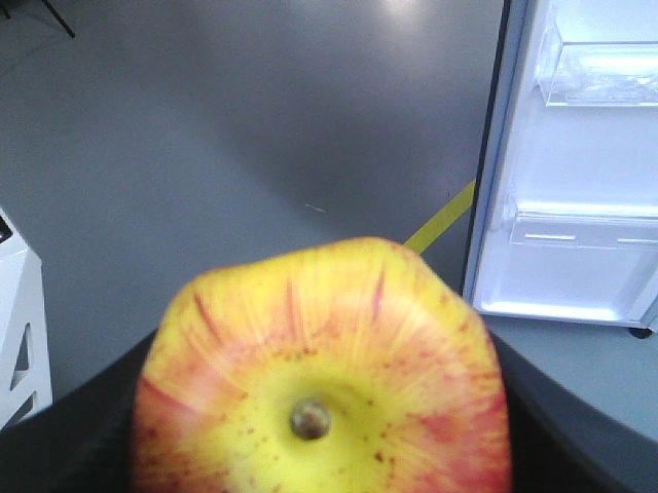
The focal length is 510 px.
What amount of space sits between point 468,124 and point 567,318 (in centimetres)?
77.0

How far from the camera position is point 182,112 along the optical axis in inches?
73.69

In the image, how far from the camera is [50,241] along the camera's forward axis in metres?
1.520

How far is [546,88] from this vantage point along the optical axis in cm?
61.3

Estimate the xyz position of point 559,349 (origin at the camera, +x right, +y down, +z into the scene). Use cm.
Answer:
(50.5, 26.6, 111.8)

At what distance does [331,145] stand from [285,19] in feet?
2.944

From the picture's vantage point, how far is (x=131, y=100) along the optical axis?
6.452 feet

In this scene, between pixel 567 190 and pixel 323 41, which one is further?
pixel 323 41

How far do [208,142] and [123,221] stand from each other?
397 mm

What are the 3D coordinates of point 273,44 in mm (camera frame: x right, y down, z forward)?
(-226, -761, 2105)

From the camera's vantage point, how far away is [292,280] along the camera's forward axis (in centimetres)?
8.6

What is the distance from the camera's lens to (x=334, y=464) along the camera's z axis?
80mm

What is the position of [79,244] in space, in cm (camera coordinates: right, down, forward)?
(-72.9, 4.8, 149.6)

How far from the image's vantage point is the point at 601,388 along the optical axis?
1053mm

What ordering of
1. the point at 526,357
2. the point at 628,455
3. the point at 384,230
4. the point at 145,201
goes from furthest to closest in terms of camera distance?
the point at 145,201 → the point at 384,230 → the point at 526,357 → the point at 628,455

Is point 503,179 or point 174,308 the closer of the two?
point 174,308

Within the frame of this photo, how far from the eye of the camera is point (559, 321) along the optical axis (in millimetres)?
1157

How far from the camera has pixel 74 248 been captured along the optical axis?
1.492 m

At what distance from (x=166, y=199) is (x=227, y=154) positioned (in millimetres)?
254

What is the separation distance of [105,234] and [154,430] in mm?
1566

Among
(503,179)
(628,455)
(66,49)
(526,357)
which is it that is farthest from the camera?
(66,49)

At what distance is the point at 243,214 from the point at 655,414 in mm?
1103

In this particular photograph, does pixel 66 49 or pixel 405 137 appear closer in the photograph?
pixel 405 137
